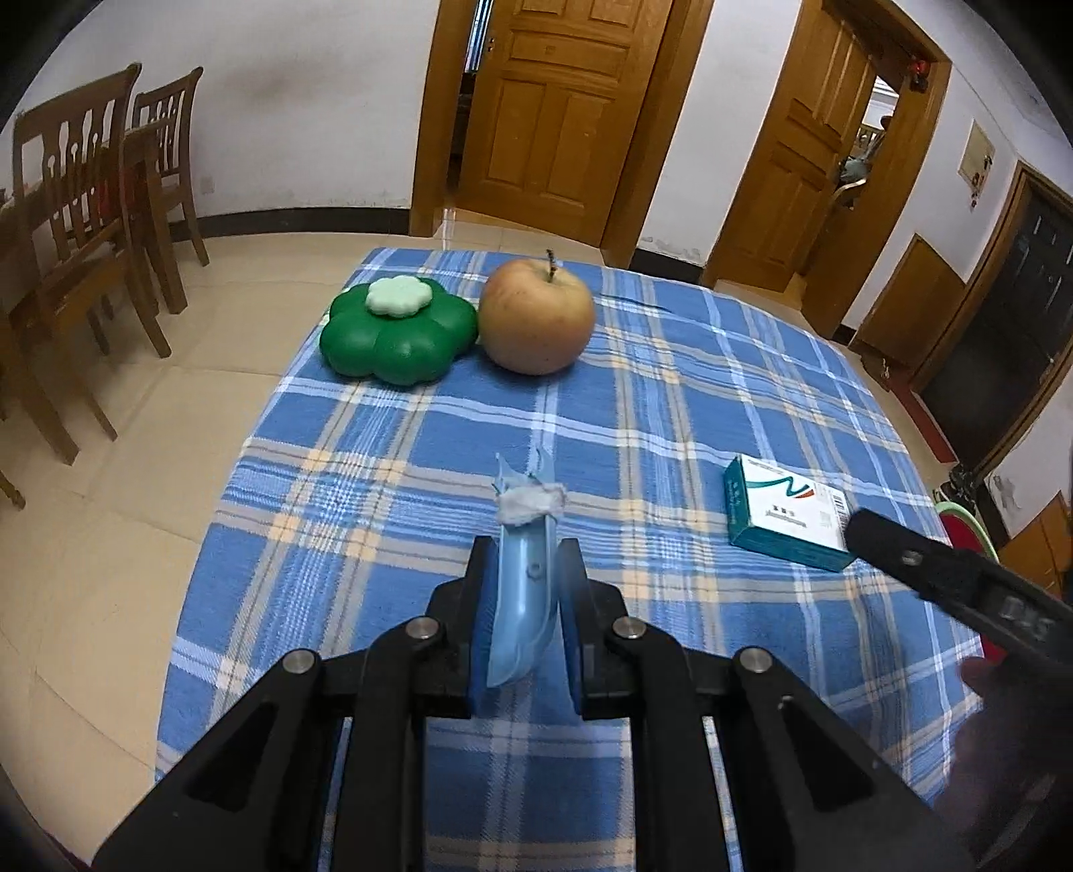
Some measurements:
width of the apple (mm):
65
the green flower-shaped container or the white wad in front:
white wad
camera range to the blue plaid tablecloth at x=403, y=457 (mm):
186
